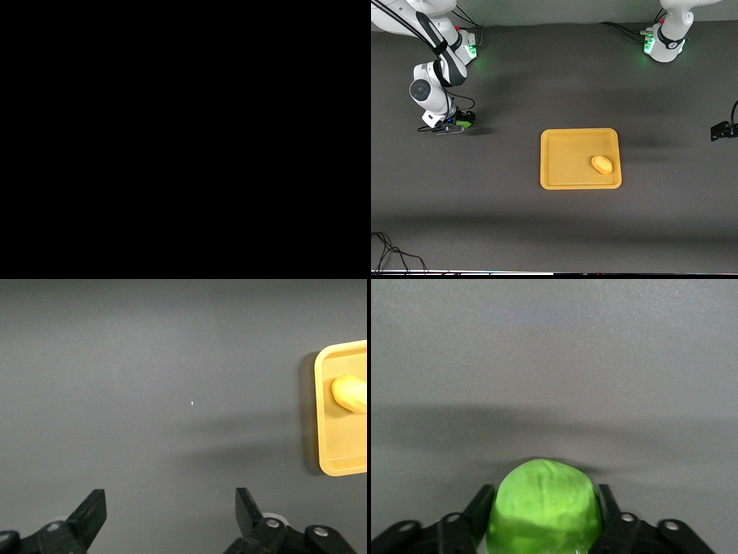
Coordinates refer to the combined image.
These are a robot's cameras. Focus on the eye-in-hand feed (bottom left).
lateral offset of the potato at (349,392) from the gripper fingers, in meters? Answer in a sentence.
With respect to the gripper tips, the lateral displacement of the potato at (349,392) is 0.310 m to the right.
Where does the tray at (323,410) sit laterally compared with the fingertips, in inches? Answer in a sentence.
The side offset from the fingertips to the tray at (323,410) works out to 11.0 in to the right.
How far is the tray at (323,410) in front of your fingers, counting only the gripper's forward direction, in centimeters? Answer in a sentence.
In the gripper's forward direction, the gap from the tips to the tray at (323,410) measures 27.3 cm.
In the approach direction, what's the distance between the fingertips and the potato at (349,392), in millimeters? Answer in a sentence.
Looking down the gripper's axis, the fingertips are behind the potato at (349,392) by 246 mm.
